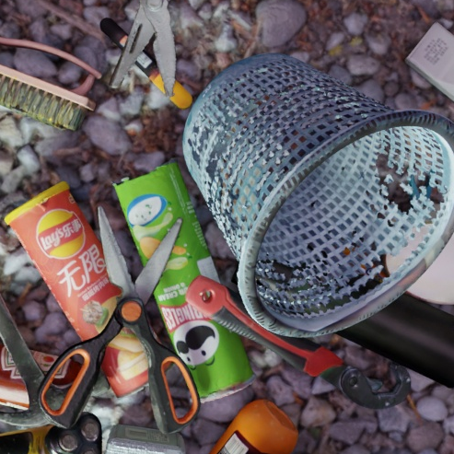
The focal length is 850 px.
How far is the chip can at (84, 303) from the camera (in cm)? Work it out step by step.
Opposite edges: (30, 199), (144, 385)
Real span across the line of sight ≈ 21.8 cm
Span in the image = √((144 − 30)² + (385 − 199)²) = 218 px
Distance from the camera = focal length × real span / span in the image = 850 × 21.8 / 218 = 85.0 cm
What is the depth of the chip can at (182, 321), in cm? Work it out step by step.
Opposite edges: (144, 174), (226, 395)
Real span across the line of sight ≈ 23.7 cm
Span in the image = √((226 − 144)² + (395 − 174)²) = 236 px
Distance from the camera = focal length × real span / span in the image = 850 × 23.7 / 236 = 85.4 cm
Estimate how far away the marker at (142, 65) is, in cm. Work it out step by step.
Opposite edges: (100, 21), (190, 106)
Real span across the line of sight ≈ 12.5 cm
Span in the image = √((190 − 100)² + (106 − 21)²) = 124 px
Distance from the camera = focal length × real span / span in the image = 850 × 12.5 / 124 = 85.7 cm
